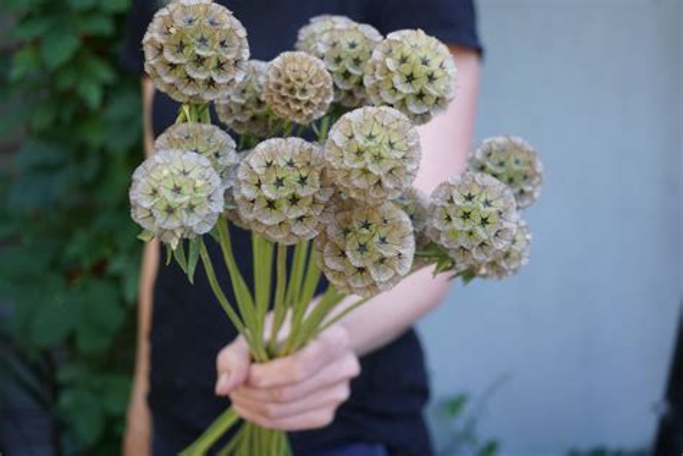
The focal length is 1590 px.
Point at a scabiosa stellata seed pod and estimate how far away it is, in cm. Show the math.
Position in the image: (283, 189)
Endpoints: (283, 139), (283, 243)
Apparent span = 243 - 139 = 104 px
Actual span ≈ 6.0 cm
Distance from the camera = focal length * actual span / apparent span = 1590 * 6.0 / 104 = 91.7 cm
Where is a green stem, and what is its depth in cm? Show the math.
Position in the image: (241, 292)
Endpoints: (219, 218), (262, 360)
Apparent span = sqrt((262 - 219)^2 + (360 - 218)^2) = 148 px
Actual span ≈ 9.8 cm
Distance from the camera = focal length * actual span / apparent span = 1590 * 9.8 / 148 = 105.3 cm
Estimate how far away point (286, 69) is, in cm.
96.6
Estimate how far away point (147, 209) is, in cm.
89.6
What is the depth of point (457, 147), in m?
1.29
